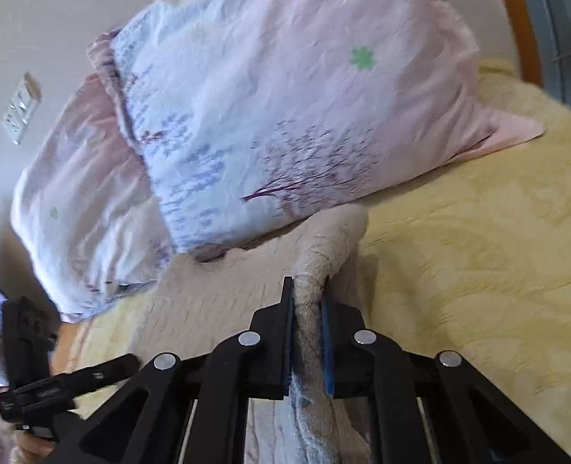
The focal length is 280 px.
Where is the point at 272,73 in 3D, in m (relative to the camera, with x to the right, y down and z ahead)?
(-0.014, -0.142, 0.220)

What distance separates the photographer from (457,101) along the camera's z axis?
0.22 meters

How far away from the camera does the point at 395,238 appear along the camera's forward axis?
0.739ft

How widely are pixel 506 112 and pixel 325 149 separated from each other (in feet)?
0.79

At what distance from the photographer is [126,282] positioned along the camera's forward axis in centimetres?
40.8

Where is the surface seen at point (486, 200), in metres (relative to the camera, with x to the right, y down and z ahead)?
(0.173, -0.025, 0.191)

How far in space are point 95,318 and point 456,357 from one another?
66.2 cm

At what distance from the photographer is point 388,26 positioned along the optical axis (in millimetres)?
185

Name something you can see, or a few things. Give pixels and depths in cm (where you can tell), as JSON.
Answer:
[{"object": "sweater", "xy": [330, 246]}, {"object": "pillow", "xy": [285, 81], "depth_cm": 21.9}]

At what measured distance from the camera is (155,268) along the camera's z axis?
394 mm

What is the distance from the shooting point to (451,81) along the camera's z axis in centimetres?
21.0

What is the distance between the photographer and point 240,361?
2.95 inches

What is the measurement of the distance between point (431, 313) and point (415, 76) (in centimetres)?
20.1

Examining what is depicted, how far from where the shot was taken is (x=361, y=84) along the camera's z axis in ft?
0.67

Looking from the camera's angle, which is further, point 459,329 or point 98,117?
point 98,117

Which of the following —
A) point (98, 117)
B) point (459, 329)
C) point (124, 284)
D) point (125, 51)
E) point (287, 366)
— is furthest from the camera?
point (124, 284)

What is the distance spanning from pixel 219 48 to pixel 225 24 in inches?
1.15

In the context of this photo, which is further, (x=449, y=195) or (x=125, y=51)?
(x=125, y=51)
